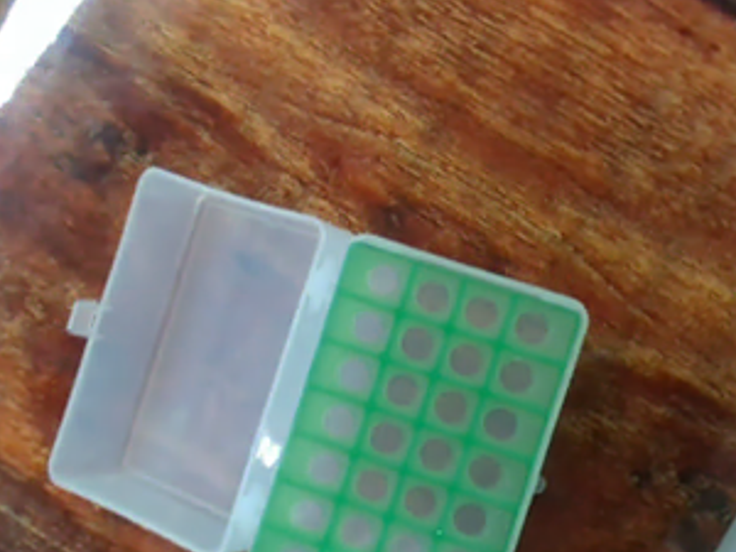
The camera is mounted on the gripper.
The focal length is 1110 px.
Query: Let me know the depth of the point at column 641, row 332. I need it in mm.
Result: Approx. 488 mm.
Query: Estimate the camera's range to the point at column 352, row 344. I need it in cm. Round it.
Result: Approx. 37 cm.
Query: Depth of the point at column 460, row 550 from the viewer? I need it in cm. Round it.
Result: Approx. 37 cm.
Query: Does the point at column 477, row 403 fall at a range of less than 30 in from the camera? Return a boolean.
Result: True
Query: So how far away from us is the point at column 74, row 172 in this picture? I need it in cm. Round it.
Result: Approx. 54 cm.
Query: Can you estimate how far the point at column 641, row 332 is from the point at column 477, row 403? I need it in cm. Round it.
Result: Approx. 15 cm.
